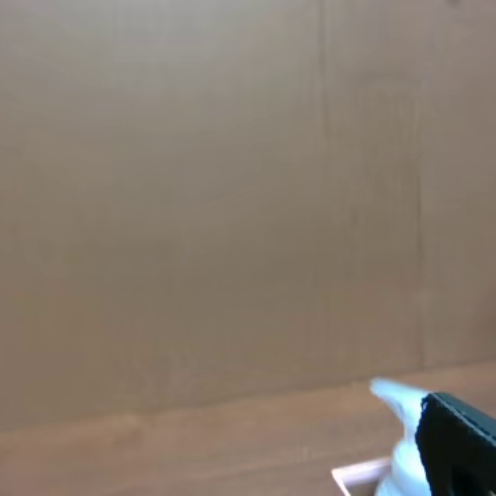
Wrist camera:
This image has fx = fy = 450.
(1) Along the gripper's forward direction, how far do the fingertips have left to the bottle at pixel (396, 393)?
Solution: about 6.7 inches
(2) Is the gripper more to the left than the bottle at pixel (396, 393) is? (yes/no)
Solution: yes
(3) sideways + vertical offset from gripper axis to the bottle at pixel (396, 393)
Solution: right: 5.5 inches, then down: 6.3 inches
